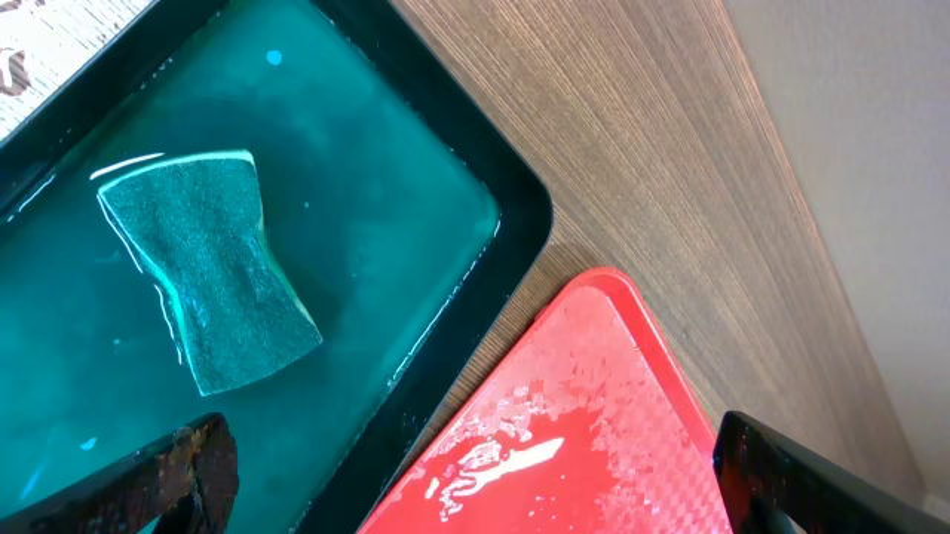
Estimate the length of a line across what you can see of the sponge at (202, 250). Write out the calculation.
Actual size ≈ 9.0 cm
Edge pixels: (167, 158), (253, 381)
Apparent size = √((253 - 167)² + (381 - 158)²) = 239 px
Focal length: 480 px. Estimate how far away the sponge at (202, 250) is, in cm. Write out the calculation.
Distance from the camera = focal length · actual size / apparent size = 480 · 9.0 / 239 = 18.1 cm
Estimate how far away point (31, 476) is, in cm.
18.3
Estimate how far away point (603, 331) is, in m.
0.344
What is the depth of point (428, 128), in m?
0.255
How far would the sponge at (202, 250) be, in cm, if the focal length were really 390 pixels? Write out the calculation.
Distance from the camera = focal length · actual size / apparent size = 390 · 9.0 / 239 = 14.7 cm
